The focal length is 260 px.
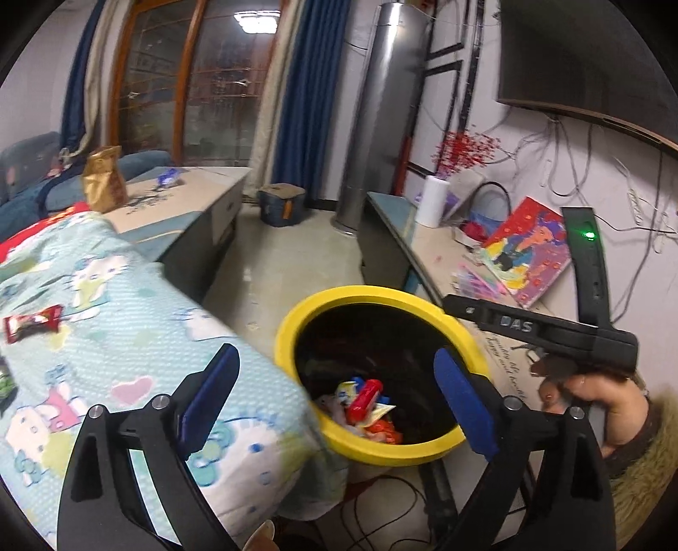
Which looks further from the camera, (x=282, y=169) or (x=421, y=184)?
(x=282, y=169)

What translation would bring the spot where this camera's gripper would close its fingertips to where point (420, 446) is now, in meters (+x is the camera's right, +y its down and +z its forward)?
(0.076, 0.117, 0.061)

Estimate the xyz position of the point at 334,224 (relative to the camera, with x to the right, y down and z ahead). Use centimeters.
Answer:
(-1.9, -40.6, 190.1)

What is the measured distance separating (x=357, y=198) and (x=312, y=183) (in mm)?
451

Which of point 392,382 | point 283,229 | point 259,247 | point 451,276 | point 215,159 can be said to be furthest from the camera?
point 215,159

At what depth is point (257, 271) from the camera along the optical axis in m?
1.279

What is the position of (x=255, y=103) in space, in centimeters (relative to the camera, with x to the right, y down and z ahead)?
(-70.2, -151.1, 179.6)

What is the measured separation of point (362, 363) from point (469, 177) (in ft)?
3.112

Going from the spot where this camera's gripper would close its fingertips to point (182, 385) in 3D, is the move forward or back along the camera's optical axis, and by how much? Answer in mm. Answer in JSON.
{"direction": "back", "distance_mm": 58}

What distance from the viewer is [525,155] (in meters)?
0.666

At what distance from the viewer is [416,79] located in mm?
1349

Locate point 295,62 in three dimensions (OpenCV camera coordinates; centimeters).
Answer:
(-29.8, -155.2, 137.0)

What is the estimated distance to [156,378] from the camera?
147 millimetres

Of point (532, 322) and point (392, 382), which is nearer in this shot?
point (532, 322)

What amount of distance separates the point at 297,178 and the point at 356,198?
1.631ft

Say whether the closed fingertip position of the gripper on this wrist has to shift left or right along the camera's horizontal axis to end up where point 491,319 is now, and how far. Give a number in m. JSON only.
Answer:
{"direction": "right", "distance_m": 0.112}

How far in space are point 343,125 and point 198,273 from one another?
157.8cm

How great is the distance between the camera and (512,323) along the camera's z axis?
0.473 feet

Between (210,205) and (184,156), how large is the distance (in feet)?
5.529

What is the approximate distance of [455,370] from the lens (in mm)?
89

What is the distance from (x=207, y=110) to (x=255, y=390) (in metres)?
2.484

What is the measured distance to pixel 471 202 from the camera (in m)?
0.981

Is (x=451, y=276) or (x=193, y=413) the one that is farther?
(x=451, y=276)

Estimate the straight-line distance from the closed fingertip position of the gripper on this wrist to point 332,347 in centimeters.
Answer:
29.3

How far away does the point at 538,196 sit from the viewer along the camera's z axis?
0.637m

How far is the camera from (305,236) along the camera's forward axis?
1.698 metres

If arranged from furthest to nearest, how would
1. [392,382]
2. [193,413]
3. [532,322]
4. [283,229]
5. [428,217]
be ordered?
[283,229] → [428,217] → [392,382] → [532,322] → [193,413]
